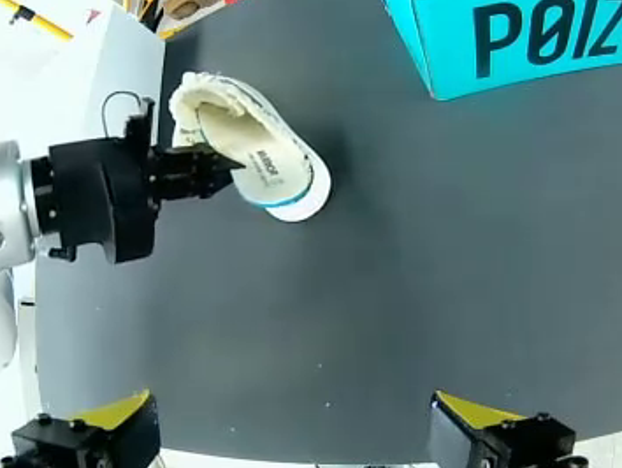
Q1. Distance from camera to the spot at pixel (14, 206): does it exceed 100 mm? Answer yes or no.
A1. yes

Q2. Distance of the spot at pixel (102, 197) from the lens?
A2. about 222 mm

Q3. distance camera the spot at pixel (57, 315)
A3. about 557 mm

